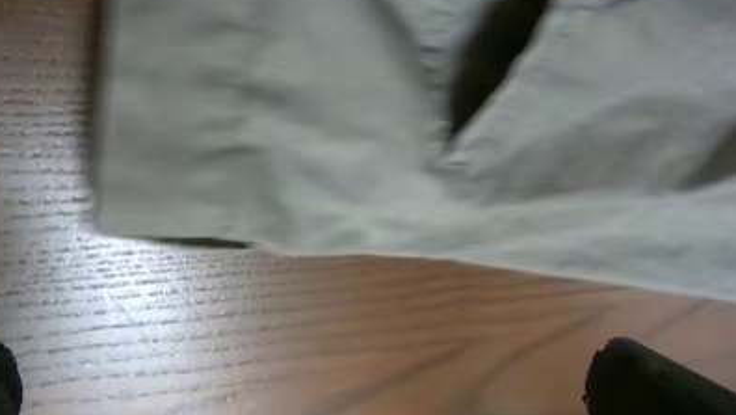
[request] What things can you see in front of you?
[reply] A pale greyish garment, a wood-grain surface and dark gripper tips
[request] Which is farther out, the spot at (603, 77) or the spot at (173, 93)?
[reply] the spot at (603, 77)
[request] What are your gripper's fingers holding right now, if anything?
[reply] Nothing visible
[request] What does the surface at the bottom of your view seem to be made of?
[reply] Wood, or a wood-grain laminate
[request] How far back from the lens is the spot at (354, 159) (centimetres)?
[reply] ~21.6 centimeters
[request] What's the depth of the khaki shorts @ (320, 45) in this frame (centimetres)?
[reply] ~18.8 centimeters
